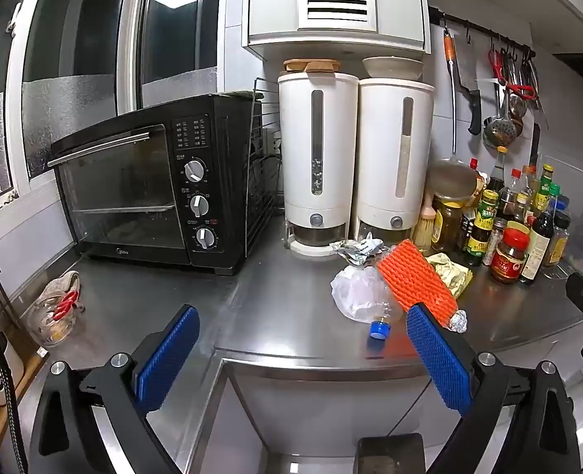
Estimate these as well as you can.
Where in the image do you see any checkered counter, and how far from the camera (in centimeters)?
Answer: no checkered counter in this image
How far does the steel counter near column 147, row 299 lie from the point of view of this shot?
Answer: approx. 44.5 cm
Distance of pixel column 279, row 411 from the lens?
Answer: approx. 46.6 cm
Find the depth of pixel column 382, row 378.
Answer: approx. 31.7 cm
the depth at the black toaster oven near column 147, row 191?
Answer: approx. 44.6 cm
